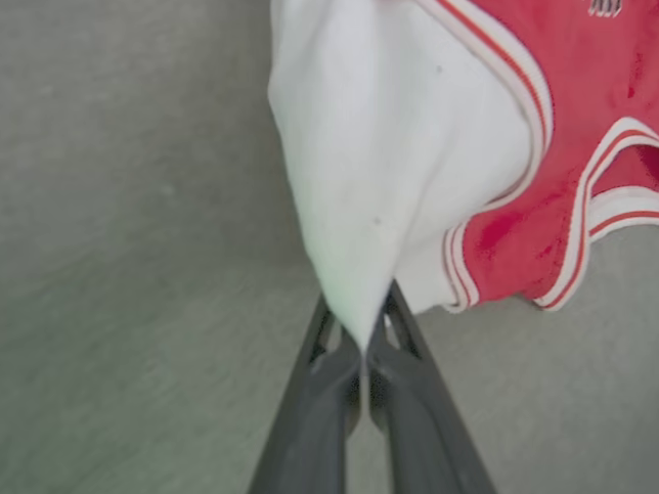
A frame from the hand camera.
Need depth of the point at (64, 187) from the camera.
~152 millimetres.
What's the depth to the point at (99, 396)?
~146 millimetres.
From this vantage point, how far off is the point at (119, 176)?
~159 millimetres.
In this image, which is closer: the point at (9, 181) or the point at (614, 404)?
The point at (9, 181).
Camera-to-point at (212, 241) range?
~166 millimetres.
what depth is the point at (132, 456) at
~147 millimetres.
